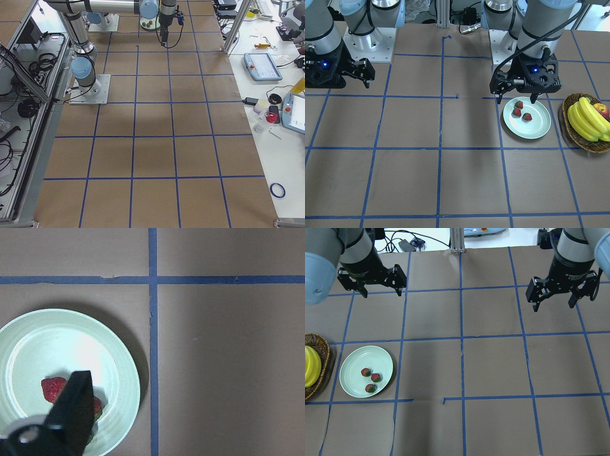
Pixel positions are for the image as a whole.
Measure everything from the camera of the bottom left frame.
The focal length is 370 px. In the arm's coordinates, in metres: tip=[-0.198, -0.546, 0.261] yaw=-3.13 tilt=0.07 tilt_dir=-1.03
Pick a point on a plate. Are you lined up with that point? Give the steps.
Plate: at (17, 366)
Where the gripper would land: (200, 287)
Error right in the image ≈ -0.228 m
Error up in the image ≈ -0.094 m
Image right, in the arm's axes = (cos(yaw), sin(yaw)) = (cos(-3.13), sin(-3.13)) = (-1.000, -0.012)
Image up, in the arm's axes = (-sin(yaw), cos(yaw)) = (0.012, -1.000)
Move = error right × image right + error up × image up = -0.228 × (-1.000, -0.012) + (-0.094) × (0.012, -1.000) = (0.227, 0.097) m
Goal = tip + move = (-0.198, -0.546) + (0.227, 0.097) = (0.029, -0.449) m
Distance to move = √(0.227² + 0.097²) = 0.247 m
Lined up (within 0.02 m)? 0.247 ≥ 0.02, so no
